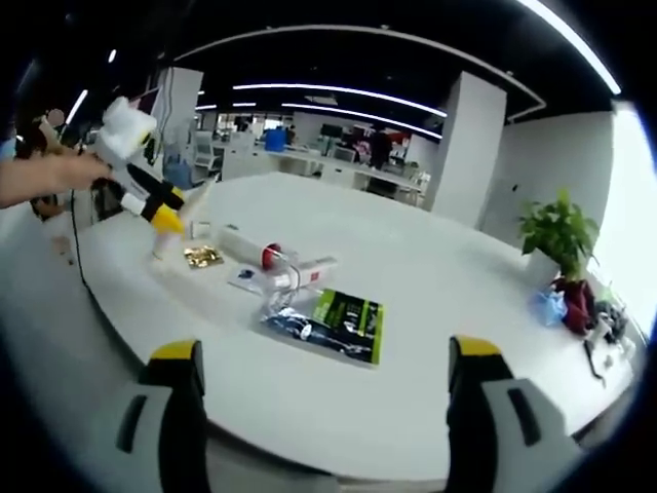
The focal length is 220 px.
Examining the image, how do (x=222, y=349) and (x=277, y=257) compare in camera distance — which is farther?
(x=277, y=257)

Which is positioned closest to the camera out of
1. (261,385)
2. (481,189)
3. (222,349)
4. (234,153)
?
(261,385)

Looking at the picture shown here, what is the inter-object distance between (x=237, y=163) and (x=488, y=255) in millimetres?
2982

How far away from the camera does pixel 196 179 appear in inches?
117.92

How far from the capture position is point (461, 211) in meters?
2.354

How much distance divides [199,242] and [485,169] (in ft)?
9.560

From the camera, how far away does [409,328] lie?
0.280m

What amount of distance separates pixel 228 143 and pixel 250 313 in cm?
333.6

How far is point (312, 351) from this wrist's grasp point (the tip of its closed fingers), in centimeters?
11.6

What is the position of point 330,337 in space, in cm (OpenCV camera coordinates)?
(0.5, 10.9, 24.0)

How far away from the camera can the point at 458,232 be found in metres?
0.840

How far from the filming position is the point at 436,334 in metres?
0.272

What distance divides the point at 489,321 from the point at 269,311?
393 mm

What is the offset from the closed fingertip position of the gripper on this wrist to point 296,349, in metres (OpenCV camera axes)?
(-0.045, 0.062, 0.093)

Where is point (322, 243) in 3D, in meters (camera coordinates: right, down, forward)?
(-0.007, -0.003, 0.473)

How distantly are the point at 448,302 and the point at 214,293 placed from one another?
398 mm

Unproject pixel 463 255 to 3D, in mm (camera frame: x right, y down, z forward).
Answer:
(446, 32, 598)

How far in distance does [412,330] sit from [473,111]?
2.818 metres

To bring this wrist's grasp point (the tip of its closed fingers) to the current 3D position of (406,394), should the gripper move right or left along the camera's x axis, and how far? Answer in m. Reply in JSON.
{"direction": "right", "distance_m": 0.075}

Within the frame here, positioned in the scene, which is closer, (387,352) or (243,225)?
(387,352)

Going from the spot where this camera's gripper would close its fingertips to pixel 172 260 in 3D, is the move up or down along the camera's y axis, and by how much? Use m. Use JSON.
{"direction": "up", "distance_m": 0.029}

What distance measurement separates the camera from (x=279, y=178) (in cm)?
106.1

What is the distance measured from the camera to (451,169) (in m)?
2.197

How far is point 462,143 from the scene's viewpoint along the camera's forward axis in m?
2.000

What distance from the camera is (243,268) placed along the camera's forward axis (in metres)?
0.334

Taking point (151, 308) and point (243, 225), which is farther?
point (243, 225)

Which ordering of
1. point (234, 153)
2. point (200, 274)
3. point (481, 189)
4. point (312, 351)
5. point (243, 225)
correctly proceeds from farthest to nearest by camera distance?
1. point (234, 153)
2. point (481, 189)
3. point (243, 225)
4. point (200, 274)
5. point (312, 351)
